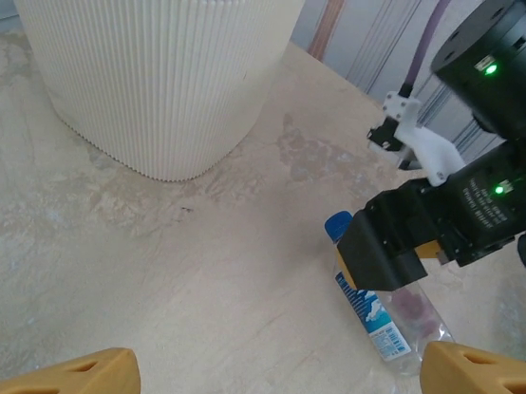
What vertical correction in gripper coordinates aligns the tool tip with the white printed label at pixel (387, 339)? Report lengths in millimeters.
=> Down by 158mm.
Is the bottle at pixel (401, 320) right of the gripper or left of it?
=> Right.
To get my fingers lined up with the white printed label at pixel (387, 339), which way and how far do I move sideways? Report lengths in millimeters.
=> Right by 97mm.
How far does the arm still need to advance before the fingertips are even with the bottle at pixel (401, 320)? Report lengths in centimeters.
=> Roughly 18.3cm.
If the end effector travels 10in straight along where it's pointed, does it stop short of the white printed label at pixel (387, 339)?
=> No.
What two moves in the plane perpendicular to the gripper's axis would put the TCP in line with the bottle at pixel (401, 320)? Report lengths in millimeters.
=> Right by 108mm and down by 142mm.
